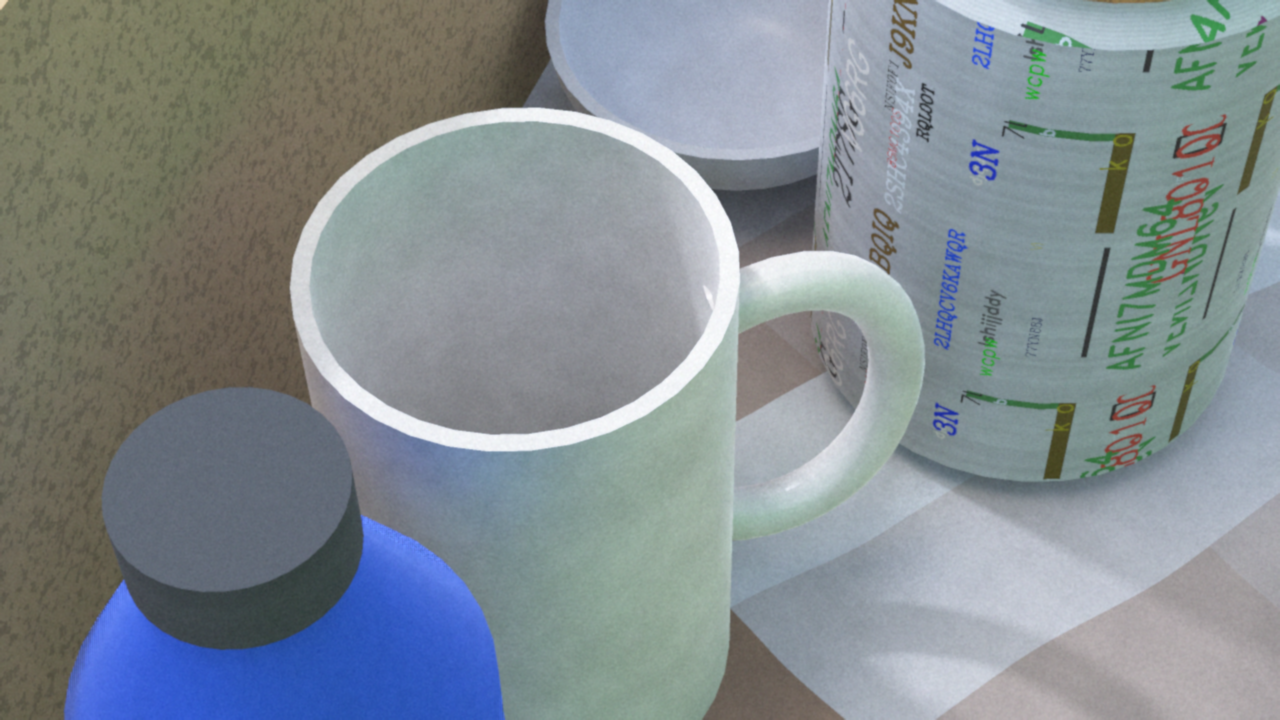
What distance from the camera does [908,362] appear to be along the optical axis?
406 millimetres

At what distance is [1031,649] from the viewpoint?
0.449 metres

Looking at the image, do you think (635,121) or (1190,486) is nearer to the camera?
(1190,486)

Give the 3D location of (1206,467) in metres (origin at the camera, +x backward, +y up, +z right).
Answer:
(-0.474, -0.022, 0.116)

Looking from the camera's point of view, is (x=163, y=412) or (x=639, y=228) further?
(x=639, y=228)

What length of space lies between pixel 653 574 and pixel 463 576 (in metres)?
0.032

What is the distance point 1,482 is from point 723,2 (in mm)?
249

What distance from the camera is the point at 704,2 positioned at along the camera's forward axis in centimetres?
54.9

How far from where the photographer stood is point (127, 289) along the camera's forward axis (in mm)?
376

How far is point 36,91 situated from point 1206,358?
0.235 metres

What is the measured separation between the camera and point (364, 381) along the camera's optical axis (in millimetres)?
410

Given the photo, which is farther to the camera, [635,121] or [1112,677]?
[635,121]

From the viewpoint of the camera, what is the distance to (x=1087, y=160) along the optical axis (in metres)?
0.392

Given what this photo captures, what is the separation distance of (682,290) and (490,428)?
0.223ft

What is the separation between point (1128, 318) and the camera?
1.400 feet

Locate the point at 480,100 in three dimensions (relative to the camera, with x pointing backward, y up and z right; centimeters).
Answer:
(-51.2, 5.7, -3.5)

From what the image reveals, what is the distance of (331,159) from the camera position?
0.441 meters
